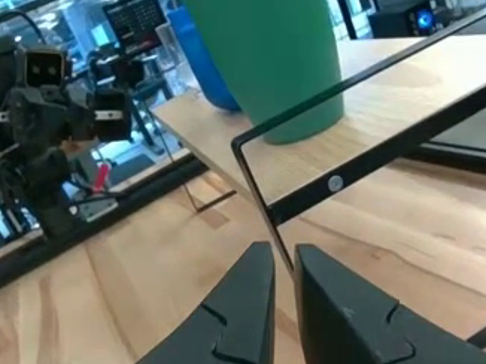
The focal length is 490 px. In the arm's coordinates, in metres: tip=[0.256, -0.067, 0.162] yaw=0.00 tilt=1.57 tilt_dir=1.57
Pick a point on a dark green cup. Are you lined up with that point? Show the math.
Dark green cup: at (273, 41)
Spot straight below the gripper: below the picture
Gap right in the picture: about 0.016 m
Gap up in the picture: about 0.163 m
Picture right, in the arm's axes = (cos(yaw), sin(yaw)) = (cos(0.00), sin(0.00)) = (1.000, 0.000)
Picture up, in the arm's axes = (-sin(yaw), cos(yaw)) = (0.000, 1.000)
Move = gap right * picture right + gap up * picture up = 0.016 * (1.000, 0.000) + 0.163 * (0.000, 1.000) = (0.016, 0.163) m
Target = tip + move = (0.256, -0.067) + (0.016, 0.163) = (0.272, 0.096) m
Length of the move = sqrt(0.016^2 + 0.163^2) = 0.164 m
Lined up (within 0.02 m)? 0.164 >= 0.02, so no
